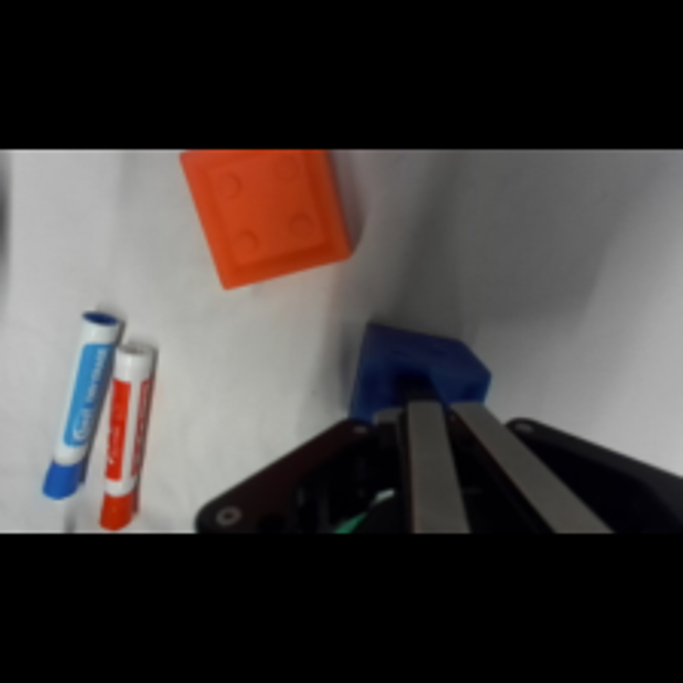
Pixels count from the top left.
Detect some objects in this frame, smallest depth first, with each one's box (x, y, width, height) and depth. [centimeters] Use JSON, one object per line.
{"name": "orange square block", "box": [183, 149, 168, 141], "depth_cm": 13.7}
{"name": "red marker", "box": [101, 345, 55, 186], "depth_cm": 19.8}
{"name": "blue marker", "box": [43, 314, 79, 186], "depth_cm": 20.1}

